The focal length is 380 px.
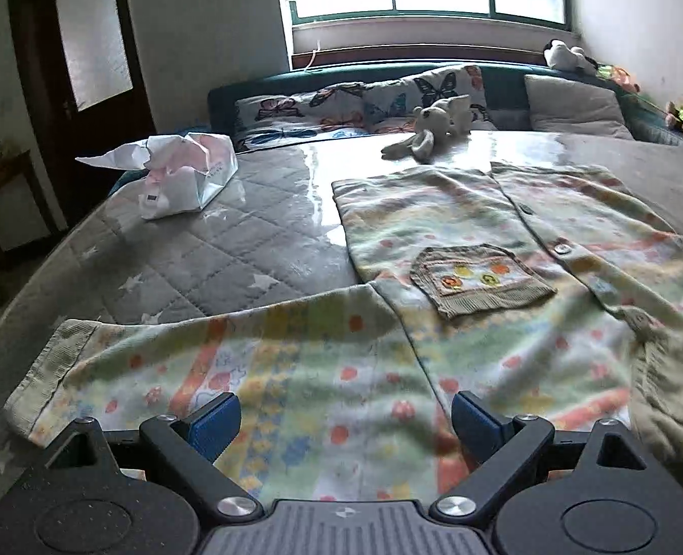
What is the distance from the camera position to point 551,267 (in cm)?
23.4

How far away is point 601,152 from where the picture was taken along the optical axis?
46.4 centimetres

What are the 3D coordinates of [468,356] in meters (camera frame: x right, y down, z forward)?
(0.063, 0.039, 0.177)

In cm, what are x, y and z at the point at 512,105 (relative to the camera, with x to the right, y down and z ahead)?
(86.2, -89.7, 164.3)

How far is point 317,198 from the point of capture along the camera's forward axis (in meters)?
0.37

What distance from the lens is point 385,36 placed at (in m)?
2.04

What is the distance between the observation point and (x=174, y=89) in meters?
1.67

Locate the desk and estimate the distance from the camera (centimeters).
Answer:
(203, 260), 29.9 centimeters

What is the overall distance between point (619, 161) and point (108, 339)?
654 mm

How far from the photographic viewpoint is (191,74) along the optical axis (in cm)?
163.0

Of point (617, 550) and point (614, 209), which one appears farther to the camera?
point (614, 209)

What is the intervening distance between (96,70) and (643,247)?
2.77 metres

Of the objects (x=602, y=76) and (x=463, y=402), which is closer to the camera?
(x=463, y=402)

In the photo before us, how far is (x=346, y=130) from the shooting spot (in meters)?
1.54

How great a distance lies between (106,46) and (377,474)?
8.895 feet

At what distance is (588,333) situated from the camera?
17.8 cm

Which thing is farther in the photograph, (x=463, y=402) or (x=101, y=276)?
(x=101, y=276)

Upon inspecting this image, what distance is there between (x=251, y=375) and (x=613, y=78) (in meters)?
2.53

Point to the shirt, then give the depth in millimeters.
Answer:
(472, 255), 257 millimeters
